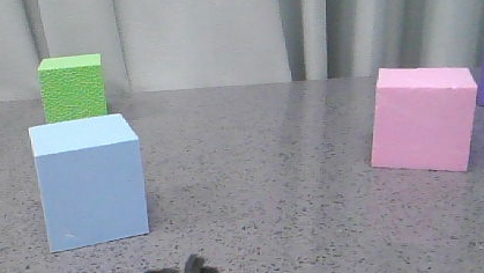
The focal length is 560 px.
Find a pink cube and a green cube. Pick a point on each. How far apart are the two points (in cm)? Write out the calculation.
Pink cube: at (424, 112), depth ≈ 38.9 cm
Green cube: at (72, 81), depth ≈ 55.3 cm
Offset in the image plane ≈ 27.6 cm
Depth offset = 55.3 − 38.9 = 16.4 cm
Total distance = √(offset in the image plane² + depth offset²) = √(27.6² + 16.4²) = 32.1 cm
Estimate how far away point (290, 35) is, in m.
0.683
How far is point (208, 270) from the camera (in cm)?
11.7
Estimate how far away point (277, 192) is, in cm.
39.2
